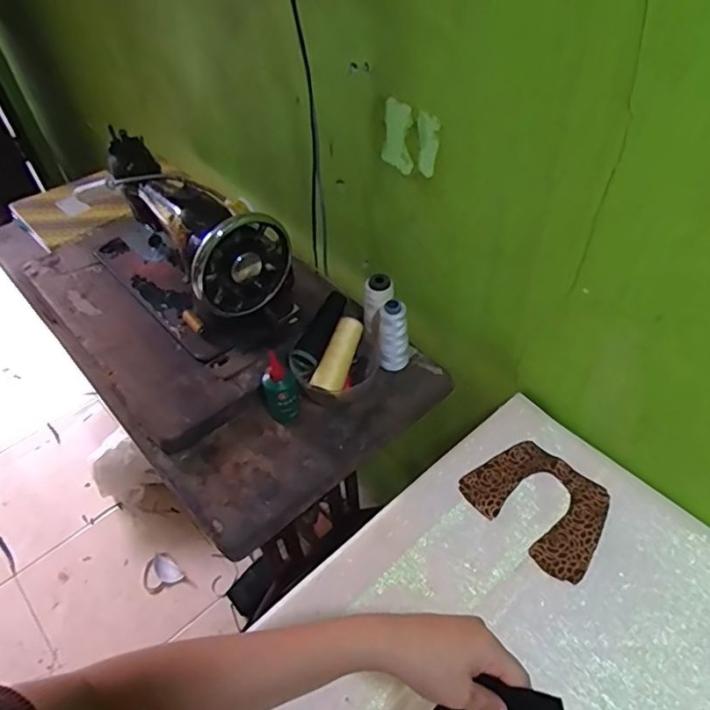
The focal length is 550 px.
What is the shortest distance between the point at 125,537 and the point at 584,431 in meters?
1.24

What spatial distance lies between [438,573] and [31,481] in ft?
4.38

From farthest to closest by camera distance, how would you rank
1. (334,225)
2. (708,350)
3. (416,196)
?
(334,225)
(416,196)
(708,350)

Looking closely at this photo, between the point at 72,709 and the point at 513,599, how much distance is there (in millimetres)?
424

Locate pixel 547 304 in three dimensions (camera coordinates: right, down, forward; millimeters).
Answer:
(224, -58, 631)

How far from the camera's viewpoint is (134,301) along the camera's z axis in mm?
901

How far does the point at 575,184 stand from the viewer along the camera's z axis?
53.7 centimetres

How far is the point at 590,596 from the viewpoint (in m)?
0.57

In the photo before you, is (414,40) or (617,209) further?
(414,40)

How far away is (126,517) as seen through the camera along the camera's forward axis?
1.45m

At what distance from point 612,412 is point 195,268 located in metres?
0.53

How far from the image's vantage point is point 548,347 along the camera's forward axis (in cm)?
66.8

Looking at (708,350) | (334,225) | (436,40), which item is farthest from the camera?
(334,225)

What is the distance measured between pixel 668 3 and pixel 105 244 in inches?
35.41

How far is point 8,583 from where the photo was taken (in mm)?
1383

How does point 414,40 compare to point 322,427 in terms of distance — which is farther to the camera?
point 322,427

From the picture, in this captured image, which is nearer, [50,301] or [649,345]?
[649,345]

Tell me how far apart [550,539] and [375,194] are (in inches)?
20.18

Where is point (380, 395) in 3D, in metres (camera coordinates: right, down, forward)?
(0.036, 0.059, 0.775)

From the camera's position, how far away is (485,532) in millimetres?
624

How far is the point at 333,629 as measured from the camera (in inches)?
14.80

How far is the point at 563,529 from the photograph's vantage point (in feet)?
2.04

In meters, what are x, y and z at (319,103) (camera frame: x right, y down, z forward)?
(-0.047, -0.340, 0.761)
